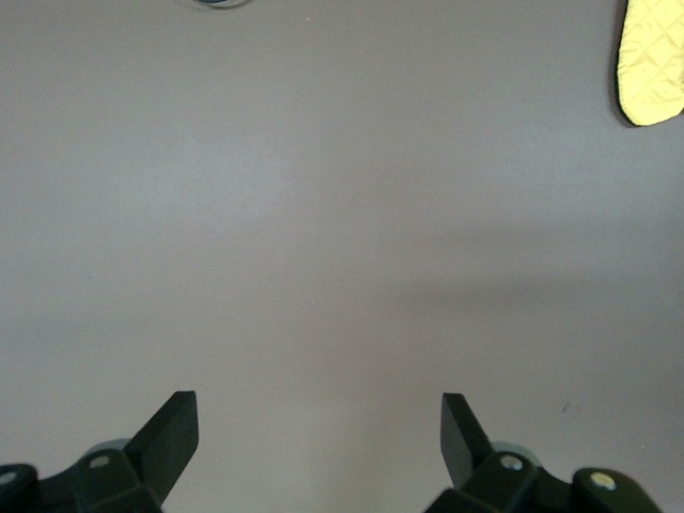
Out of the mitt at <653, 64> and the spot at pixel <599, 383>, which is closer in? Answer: The mitt at <653, 64>
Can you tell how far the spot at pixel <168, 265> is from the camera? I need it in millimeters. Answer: 611 mm
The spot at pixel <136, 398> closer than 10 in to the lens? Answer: Nope
